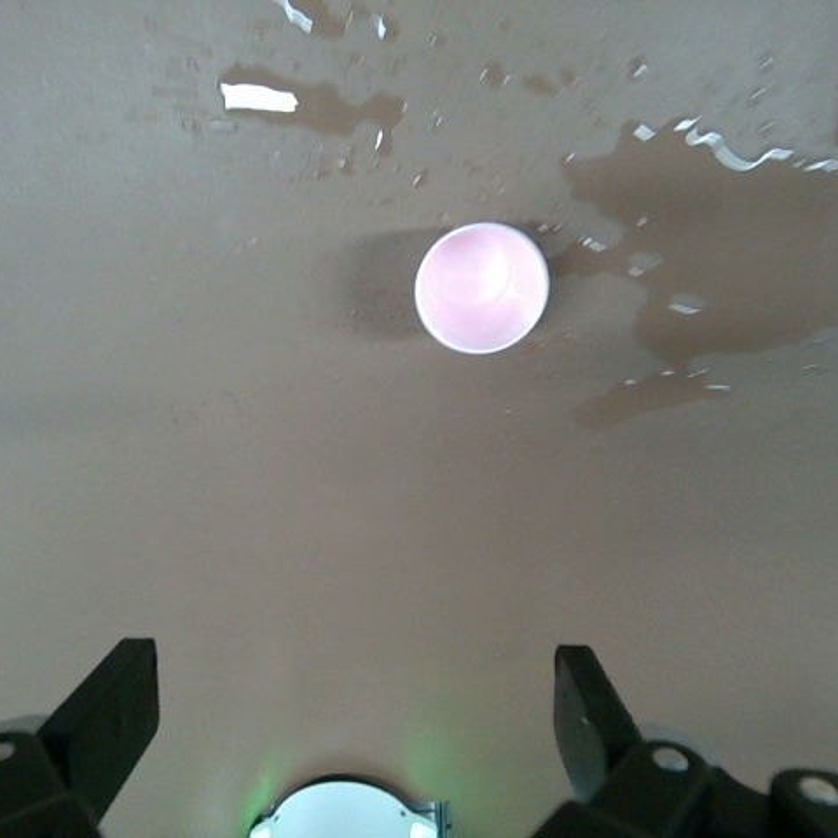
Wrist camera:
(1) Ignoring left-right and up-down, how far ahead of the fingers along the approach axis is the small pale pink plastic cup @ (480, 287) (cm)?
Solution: 29.6
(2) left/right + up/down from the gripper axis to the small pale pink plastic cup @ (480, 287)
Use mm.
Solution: 63 right and 129 up
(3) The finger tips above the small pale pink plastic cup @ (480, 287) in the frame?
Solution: no
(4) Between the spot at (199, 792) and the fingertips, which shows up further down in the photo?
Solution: the spot at (199, 792)
